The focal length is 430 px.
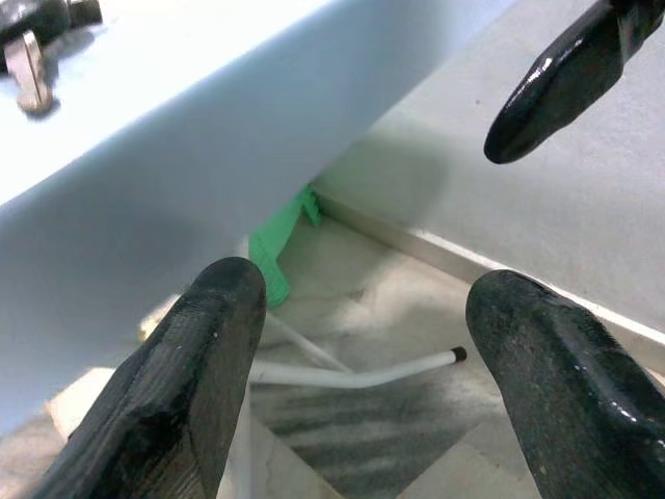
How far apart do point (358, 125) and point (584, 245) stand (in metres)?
0.661

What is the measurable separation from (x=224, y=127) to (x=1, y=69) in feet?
0.252

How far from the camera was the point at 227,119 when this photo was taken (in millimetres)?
107

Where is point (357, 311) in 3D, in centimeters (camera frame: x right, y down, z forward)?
(4.8, 13.5, 94.7)

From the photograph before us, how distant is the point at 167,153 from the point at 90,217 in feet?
0.072

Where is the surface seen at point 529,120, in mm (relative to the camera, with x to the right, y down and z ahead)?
(68, -46, 147)

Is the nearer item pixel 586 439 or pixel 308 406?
pixel 586 439

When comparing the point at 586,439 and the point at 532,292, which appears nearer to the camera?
the point at 586,439

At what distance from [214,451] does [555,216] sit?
724 millimetres

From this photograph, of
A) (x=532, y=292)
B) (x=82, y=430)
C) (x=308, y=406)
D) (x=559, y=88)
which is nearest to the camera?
(x=82, y=430)

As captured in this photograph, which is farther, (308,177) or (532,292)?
(308,177)

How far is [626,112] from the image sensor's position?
522 millimetres

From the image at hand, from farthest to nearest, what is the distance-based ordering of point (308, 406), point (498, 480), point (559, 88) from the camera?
point (308, 406) > point (498, 480) > point (559, 88)

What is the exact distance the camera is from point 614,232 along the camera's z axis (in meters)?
0.634

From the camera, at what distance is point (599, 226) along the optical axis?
64.4cm

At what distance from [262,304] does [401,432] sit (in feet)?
2.453

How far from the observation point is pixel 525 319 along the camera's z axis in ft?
0.255

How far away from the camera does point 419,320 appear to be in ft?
2.955

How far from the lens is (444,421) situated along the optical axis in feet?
2.508

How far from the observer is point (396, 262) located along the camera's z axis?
40.18 inches

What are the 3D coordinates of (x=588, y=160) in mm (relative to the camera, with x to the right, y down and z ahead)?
(356, -128, 592)

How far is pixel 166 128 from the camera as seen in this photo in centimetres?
9.6

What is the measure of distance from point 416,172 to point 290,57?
2.362 ft
